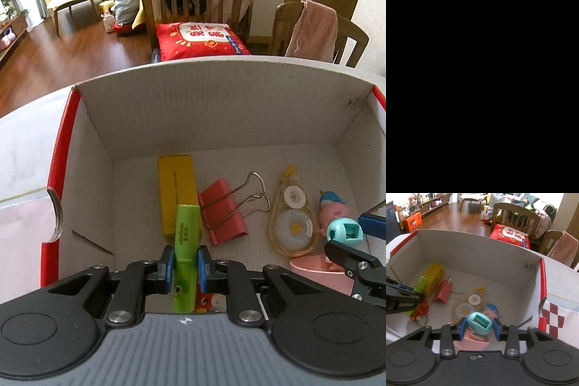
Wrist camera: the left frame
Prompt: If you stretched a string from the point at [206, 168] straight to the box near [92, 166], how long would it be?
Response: 11.1 centimetres

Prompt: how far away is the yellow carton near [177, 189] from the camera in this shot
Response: 18.0 centimetres

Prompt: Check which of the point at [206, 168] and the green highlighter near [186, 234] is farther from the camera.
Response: The point at [206, 168]

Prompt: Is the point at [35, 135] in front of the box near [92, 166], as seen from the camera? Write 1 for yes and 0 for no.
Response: 0

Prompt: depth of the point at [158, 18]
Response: 117.6 centimetres

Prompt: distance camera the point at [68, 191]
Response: 11.5 centimetres

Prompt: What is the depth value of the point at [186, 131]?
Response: 20.2 centimetres

